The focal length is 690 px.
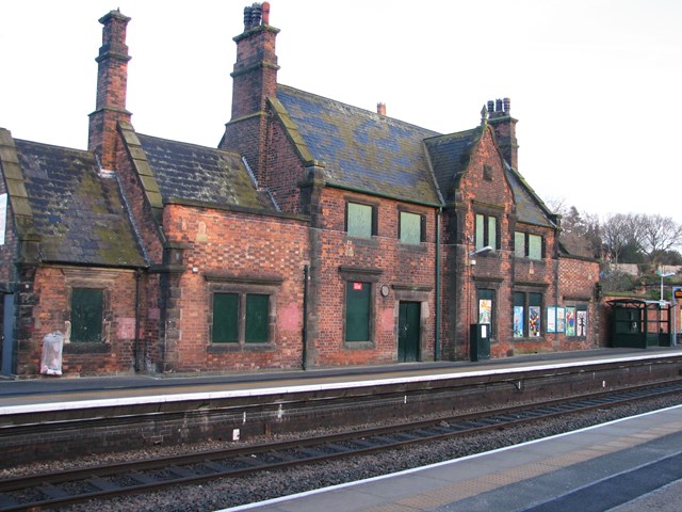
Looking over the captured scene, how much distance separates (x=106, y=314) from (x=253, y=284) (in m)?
4.08

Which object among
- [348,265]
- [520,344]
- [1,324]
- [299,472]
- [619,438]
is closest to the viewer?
[299,472]

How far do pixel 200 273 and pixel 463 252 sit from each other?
35.1 feet

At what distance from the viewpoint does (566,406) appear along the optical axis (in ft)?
59.9

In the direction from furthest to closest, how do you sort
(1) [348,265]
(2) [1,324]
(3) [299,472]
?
(1) [348,265], (2) [1,324], (3) [299,472]

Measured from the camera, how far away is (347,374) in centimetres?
1858

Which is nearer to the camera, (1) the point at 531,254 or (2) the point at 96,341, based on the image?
(2) the point at 96,341

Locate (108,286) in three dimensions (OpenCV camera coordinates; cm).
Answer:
(-626, 82, 1844)

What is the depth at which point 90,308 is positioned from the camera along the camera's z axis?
1806 centimetres

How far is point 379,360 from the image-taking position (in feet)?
75.9

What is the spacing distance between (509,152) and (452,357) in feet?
43.8

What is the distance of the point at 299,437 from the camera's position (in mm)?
13180

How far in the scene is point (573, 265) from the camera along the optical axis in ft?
109

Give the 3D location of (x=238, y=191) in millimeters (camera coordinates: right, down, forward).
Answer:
(-3308, -2074, 22078)

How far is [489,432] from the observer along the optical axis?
14492mm

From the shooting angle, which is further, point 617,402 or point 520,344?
point 520,344

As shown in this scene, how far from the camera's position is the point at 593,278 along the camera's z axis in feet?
114

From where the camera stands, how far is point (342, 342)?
2197 cm

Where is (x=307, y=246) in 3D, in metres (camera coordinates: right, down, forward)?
(-1.03, -0.28, 21.12)

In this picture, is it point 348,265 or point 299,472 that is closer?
point 299,472

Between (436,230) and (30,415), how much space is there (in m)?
17.6

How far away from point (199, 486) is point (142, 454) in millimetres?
2201

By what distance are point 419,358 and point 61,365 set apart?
12447mm
